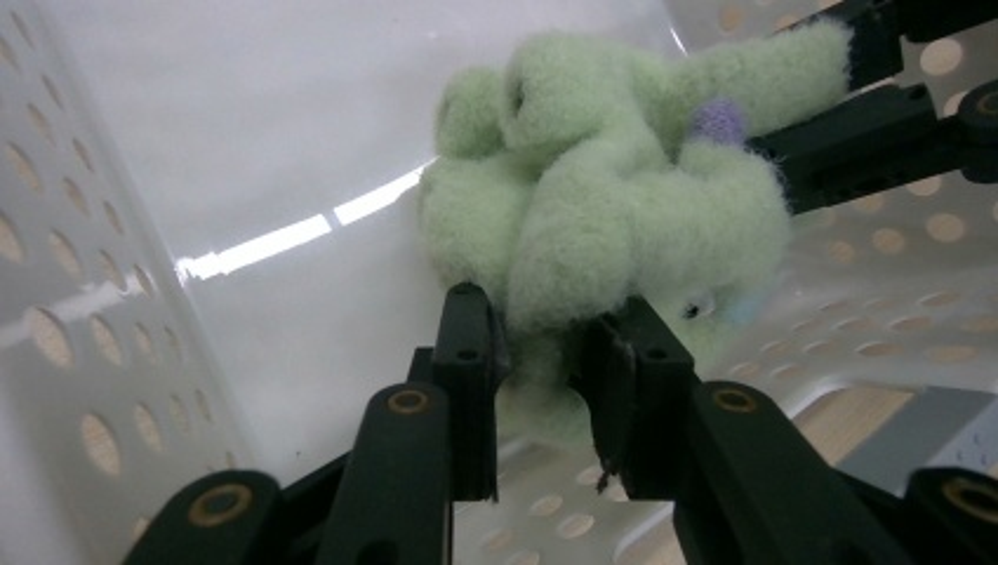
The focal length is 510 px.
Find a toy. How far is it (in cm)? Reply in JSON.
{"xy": [601, 198], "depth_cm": 8.0}
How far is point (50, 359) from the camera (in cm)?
6.7
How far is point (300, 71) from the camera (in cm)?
14.9
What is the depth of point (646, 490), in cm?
7.1
